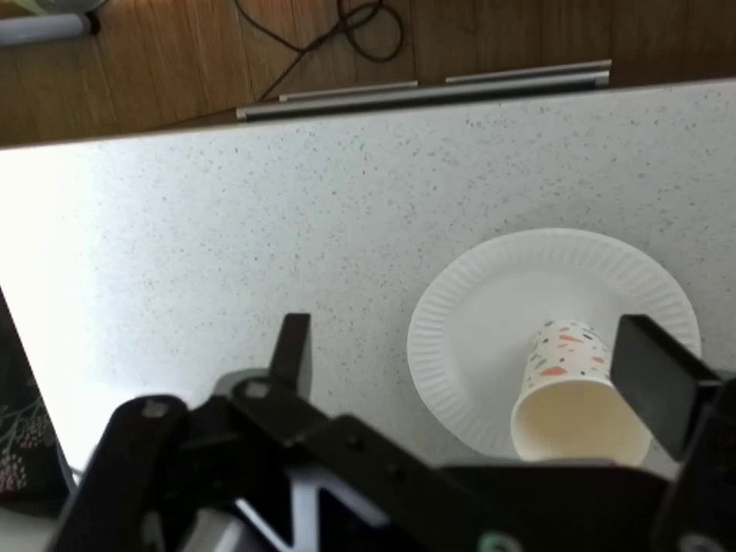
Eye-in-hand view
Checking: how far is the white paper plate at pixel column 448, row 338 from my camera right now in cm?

roughly 48.5 cm

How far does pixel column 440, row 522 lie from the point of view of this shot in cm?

roughly 7.3 cm

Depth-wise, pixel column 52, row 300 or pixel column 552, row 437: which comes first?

pixel column 552, row 437

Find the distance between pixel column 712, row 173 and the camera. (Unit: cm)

roughly 39.9 cm

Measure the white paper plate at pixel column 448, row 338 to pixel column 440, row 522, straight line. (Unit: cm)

roughly 41.6 cm

